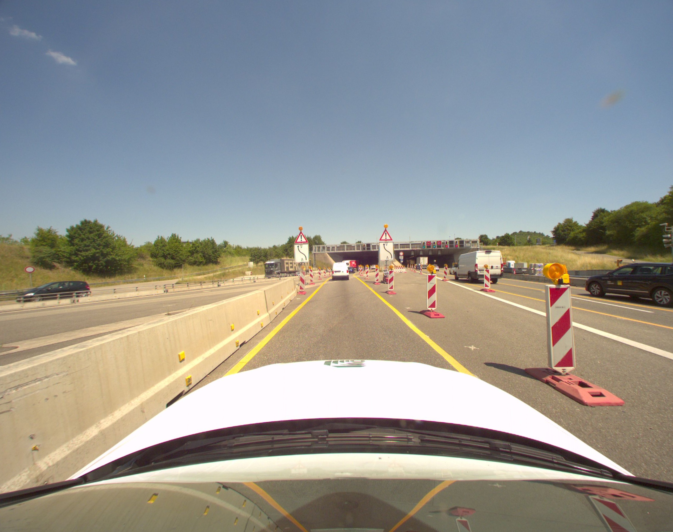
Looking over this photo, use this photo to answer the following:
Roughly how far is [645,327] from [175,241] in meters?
71.9

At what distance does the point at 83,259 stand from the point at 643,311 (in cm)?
6070

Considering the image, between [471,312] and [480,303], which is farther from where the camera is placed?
[480,303]

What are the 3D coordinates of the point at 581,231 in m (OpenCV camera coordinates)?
(70.26, -9.66, 73.51)

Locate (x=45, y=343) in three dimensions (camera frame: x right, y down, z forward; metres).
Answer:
(-6.30, 1.66, 5.37)

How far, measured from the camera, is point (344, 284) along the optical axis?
66.1ft

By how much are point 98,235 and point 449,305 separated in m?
56.5

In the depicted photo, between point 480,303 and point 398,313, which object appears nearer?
point 398,313

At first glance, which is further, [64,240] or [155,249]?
[155,249]

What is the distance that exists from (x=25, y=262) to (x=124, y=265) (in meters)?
12.5

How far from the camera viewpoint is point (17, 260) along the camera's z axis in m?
35.1

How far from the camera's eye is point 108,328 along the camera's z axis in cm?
672

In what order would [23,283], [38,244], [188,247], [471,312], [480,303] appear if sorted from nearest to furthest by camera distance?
1. [471,312]
2. [480,303]
3. [23,283]
4. [38,244]
5. [188,247]

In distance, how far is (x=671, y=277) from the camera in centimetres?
919

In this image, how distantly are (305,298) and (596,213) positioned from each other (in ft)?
316

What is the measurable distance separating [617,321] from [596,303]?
444cm

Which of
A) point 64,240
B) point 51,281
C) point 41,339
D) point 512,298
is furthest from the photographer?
point 64,240

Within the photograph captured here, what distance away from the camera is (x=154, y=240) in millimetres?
57441

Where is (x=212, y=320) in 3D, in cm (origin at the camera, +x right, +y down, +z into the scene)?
(-203, 87, 398)

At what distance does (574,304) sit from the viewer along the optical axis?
9.60m

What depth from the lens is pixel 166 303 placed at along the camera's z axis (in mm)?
13013

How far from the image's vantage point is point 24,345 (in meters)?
5.34

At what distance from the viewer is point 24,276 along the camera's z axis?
32.7 m
